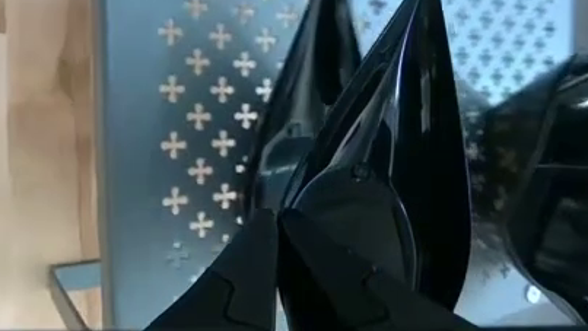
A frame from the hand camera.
**The point at (226, 79) vs the point at (248, 293), which is nearer the lens? Reply in plain English.**
Should be the point at (248, 293).

**Estimate depth: the point at (323, 72). Reply in plain English.**
Close to 0.149 m.

**Need to know how much deeper the point at (22, 105) is than the point at (213, 98). Reply in plain English.**
I'd say 0.102 m.

**Find the depth of the point at (291, 148). Reply in plain English.**
Maybe 0.145 m.

**Give me the range from the camera to the point at (18, 73). Reply in plain English.**
The depth is 0.239 m.

**Estimate the distance that separates the point at (323, 72) and the point at (226, 79). Reply in plain English.**
Approximately 0.030 m.

